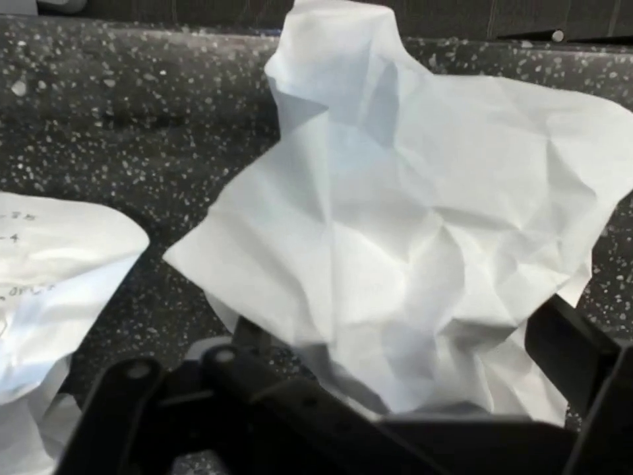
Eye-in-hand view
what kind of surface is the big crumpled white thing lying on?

it's lying on a dark speckled surface.

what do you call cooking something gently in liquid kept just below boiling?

simmering

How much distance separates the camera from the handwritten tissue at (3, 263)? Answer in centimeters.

About 18.4 cm.

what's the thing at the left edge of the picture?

a piece of paper with writing

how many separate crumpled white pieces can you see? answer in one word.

two

